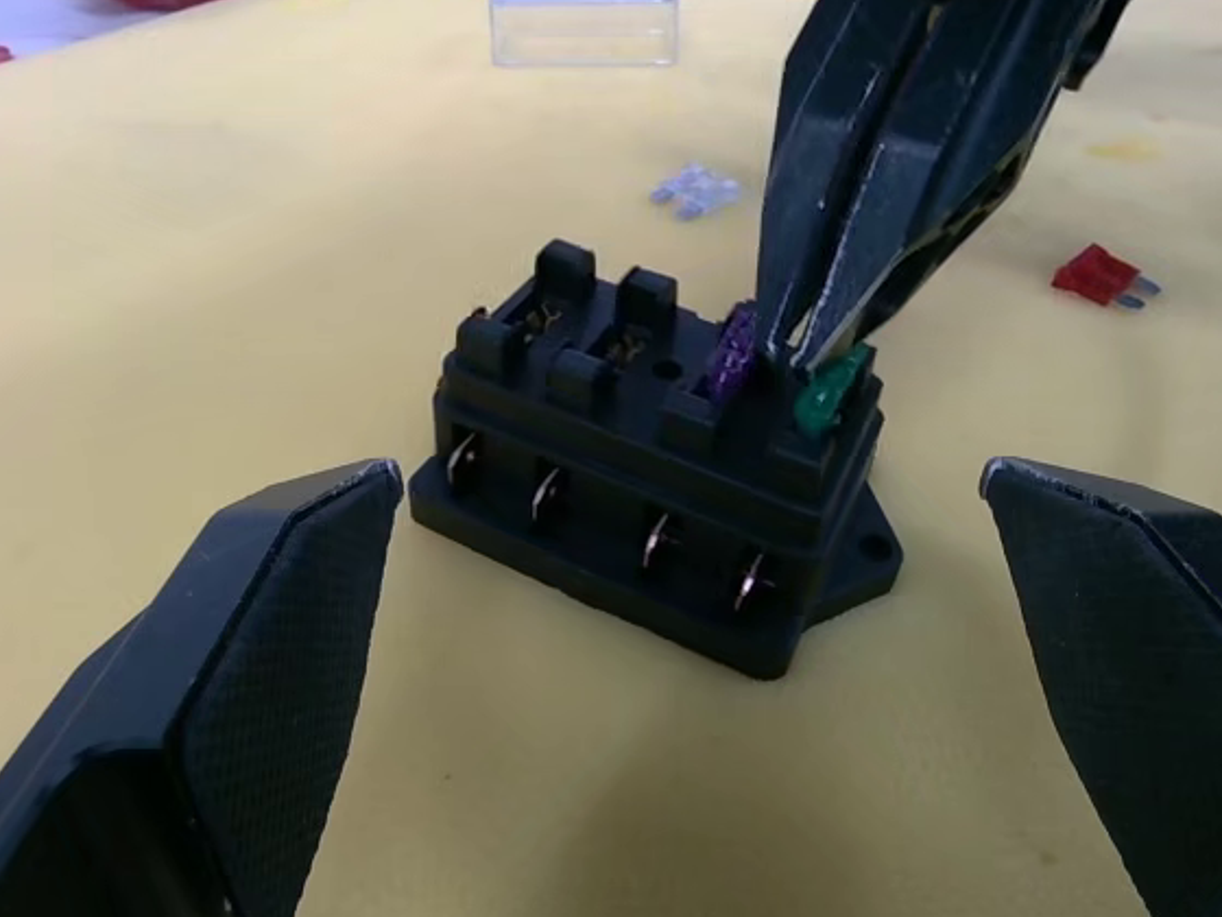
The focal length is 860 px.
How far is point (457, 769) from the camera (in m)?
0.110
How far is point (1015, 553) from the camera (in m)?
0.096
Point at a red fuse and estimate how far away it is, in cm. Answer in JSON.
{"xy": [1103, 276], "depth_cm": 19.7}
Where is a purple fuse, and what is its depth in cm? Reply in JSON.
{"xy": [736, 354], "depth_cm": 12.4}
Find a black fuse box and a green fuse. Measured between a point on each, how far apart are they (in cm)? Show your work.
Black fuse box: pixel (653, 520), depth ≈ 12.8 cm
Green fuse: pixel (830, 396), depth ≈ 11.6 cm
Difference in the image plane ≈ 2.9 cm
Depth difference = 12.8 - 11.6 = 1.2 cm
Distance = √(difference in the image plane² + depth difference²) = √(2.9² + 1.2²) = 3.1 cm
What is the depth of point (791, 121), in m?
0.113
